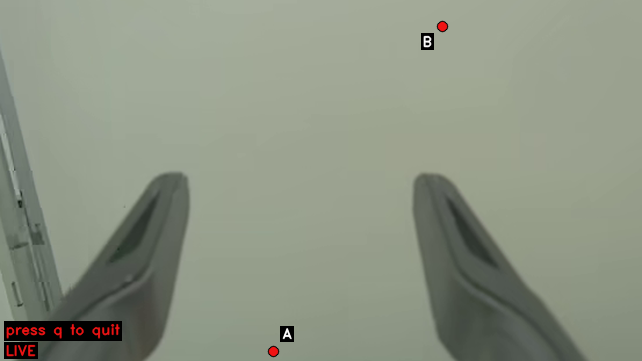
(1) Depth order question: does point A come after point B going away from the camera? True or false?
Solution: true
